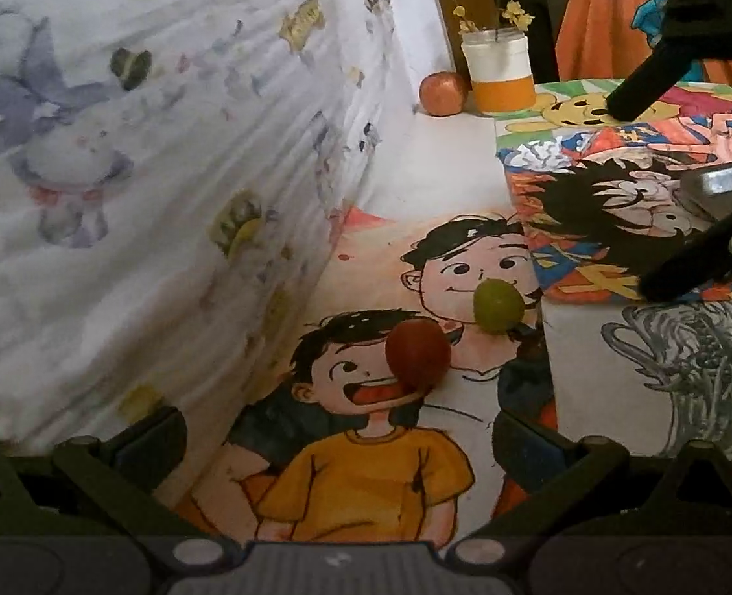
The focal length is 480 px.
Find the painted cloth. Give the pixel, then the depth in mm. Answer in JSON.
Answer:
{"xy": [367, 469], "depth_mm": 175}

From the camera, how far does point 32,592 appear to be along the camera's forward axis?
4.1cm

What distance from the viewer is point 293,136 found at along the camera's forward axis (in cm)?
22.3

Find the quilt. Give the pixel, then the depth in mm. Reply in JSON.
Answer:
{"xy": [76, 106], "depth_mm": 107}

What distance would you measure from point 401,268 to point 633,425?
176mm

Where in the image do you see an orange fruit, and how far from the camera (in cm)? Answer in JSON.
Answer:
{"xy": [443, 94], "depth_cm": 56.6}

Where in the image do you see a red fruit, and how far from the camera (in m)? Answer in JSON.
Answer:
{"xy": [419, 355], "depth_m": 0.203}

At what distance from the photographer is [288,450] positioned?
0.189 metres

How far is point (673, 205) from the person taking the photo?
28.6cm

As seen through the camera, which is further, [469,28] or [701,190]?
[469,28]

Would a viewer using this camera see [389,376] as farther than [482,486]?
Yes

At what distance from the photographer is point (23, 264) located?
9.4 centimetres

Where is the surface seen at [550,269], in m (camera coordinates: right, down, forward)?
(0.103, -0.015, 0.255)

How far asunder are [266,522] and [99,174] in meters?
0.130

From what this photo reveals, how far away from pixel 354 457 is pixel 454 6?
0.605m

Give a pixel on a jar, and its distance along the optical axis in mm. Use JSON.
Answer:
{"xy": [500, 73], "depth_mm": 507}

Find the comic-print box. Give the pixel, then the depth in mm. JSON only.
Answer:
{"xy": [627, 157], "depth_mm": 365}

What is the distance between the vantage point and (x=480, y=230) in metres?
0.318

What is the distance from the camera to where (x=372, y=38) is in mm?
361

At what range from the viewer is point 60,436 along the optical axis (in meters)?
0.101

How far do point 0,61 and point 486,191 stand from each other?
345 mm

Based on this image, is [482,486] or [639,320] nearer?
[482,486]

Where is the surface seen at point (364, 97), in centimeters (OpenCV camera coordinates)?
(0.0, -15.5, 35.3)
